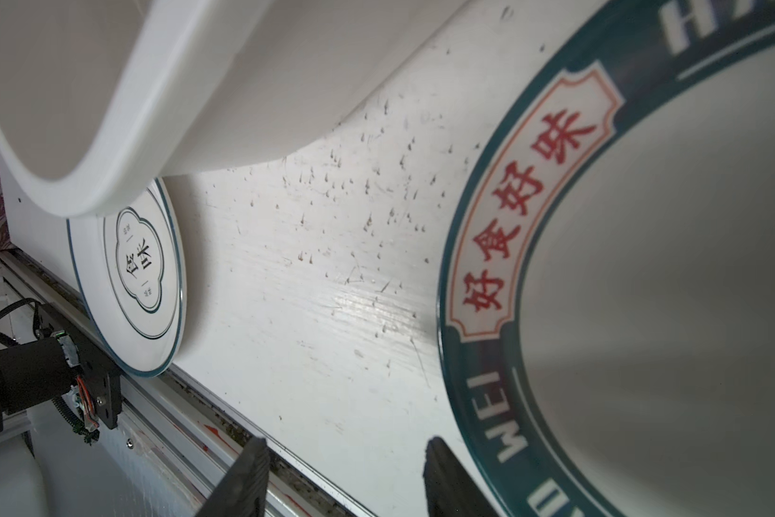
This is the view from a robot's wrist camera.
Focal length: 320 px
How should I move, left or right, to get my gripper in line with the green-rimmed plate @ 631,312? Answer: right
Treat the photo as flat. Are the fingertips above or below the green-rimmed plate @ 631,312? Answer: below
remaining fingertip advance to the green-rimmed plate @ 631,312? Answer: approximately 0.013 m
